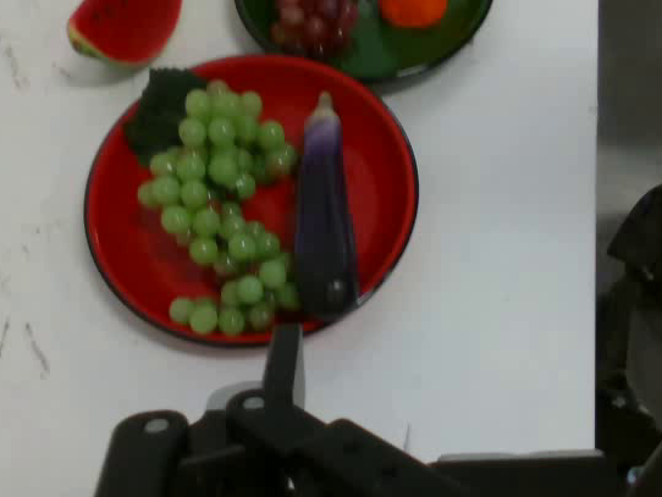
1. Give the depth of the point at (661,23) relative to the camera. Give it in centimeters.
134.1 centimetres
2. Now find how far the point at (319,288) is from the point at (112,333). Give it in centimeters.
16.4 centimetres
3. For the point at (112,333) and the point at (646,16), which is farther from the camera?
the point at (646,16)
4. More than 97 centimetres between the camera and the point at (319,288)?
no
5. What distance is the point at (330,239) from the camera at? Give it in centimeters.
49.1 centimetres
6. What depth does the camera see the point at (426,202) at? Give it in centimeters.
57.1 centimetres
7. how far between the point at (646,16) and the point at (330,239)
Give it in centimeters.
111.3 centimetres
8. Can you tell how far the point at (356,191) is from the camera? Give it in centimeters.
57.5 centimetres
